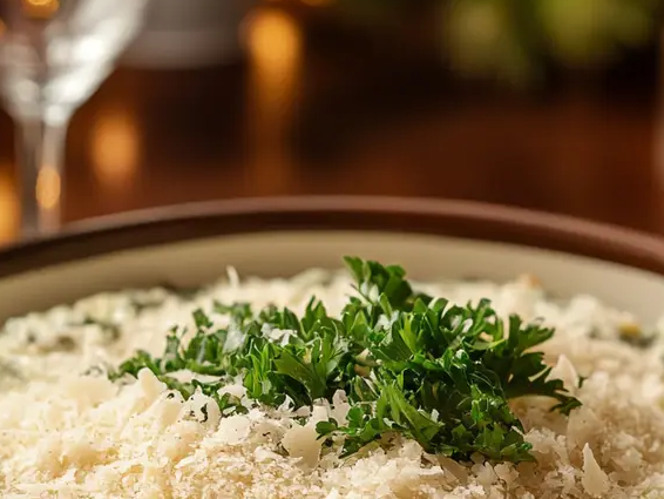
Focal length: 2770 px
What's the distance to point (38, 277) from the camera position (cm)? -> 58.2 centimetres
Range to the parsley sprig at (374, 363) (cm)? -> 51.0 centimetres
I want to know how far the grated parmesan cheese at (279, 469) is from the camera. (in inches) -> 19.4 inches
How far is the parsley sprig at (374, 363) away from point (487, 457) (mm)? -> 30 millimetres
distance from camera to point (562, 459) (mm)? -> 496 millimetres
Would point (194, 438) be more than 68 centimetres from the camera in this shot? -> no
